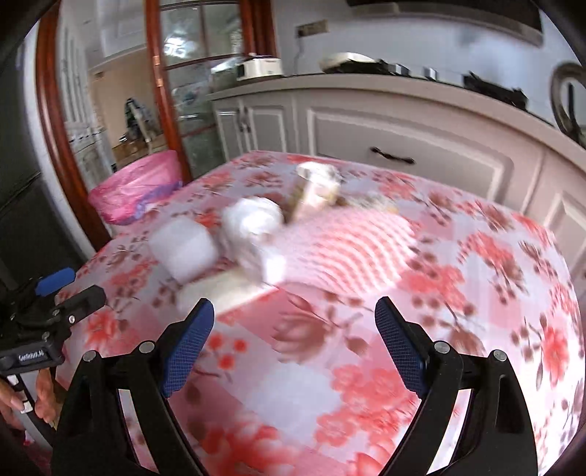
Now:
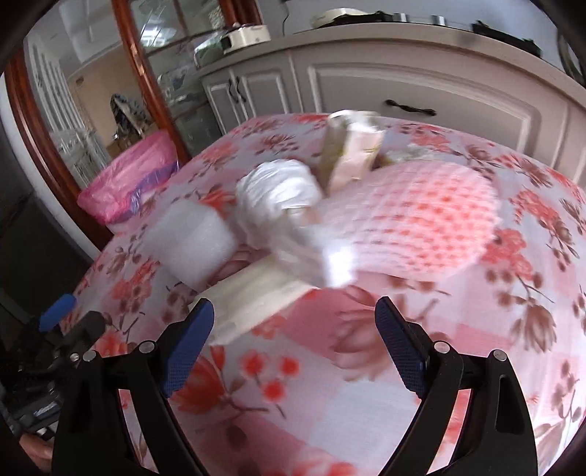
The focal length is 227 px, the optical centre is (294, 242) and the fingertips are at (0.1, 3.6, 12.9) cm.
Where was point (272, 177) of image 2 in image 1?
[248, 210]
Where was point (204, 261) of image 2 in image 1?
[191, 265]
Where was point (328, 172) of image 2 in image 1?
[292, 210]
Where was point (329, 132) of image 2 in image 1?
[298, 179]
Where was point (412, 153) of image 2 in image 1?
[368, 200]
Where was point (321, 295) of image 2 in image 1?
[272, 299]
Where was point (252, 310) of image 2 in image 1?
[220, 302]
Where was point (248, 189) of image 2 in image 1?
[230, 216]
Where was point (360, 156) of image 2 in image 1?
[317, 200]
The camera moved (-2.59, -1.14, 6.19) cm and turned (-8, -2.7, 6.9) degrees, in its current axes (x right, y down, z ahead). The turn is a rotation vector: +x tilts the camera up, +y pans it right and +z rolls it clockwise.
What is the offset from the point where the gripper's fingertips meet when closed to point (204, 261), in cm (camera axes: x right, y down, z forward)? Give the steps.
Same point in image 1: (191, 265)
Lens distortion: too large to triangulate
Depth by eye ≈ 17.6 cm
Right of the camera ≈ -7.5 cm
Down from the camera ≈ 1.6 cm
From the fingertips = (right, down, depth) - fingertips = (-7.5, 1.6, 17.6) - (0.1, 3.6, 12.9) = (-7.6, -2.0, 4.7) cm
If I closed now, would that point be between the fingertips? no
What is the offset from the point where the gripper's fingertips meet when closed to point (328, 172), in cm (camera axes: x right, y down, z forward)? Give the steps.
Same point in image 1: (292, 210)
Lens distortion: too large to triangulate
Depth by eye ≈ 19.5 cm
Right of the camera ≈ 3.0 cm
Down from the camera ≈ -6.3 cm
From the fingertips = (right, down, depth) - fingertips = (3.0, -6.3, 19.5) - (0.1, 3.6, 12.9) = (2.9, -9.9, 6.6) cm
If I closed now, would that point be between the fingertips? no
